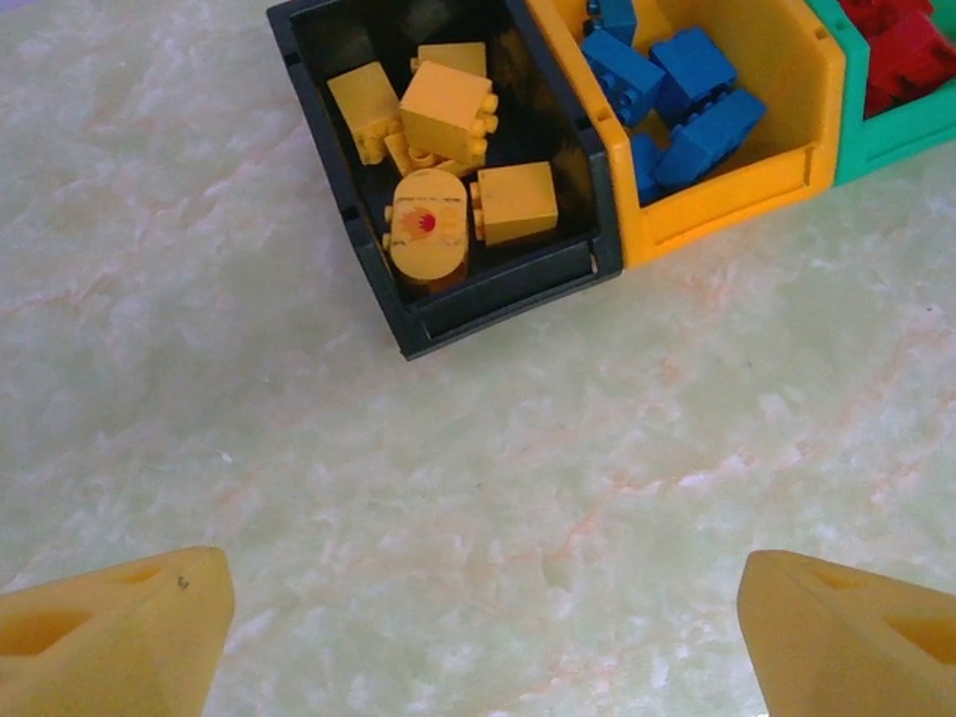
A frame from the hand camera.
The orange bin @ [787, 60] must be brought in line with the gripper. Does it move left or right in the image? left
Give the sideways direction in the photo in which the black bin @ [326, 38] must be moved to align with the gripper. right
To put the black bin @ [326, 38] where the blue brick @ [629, 78] is, should it go right or left in the photo? right
gripper needs to back off from the orange bin @ [787, 60] — up or down in the frame? down
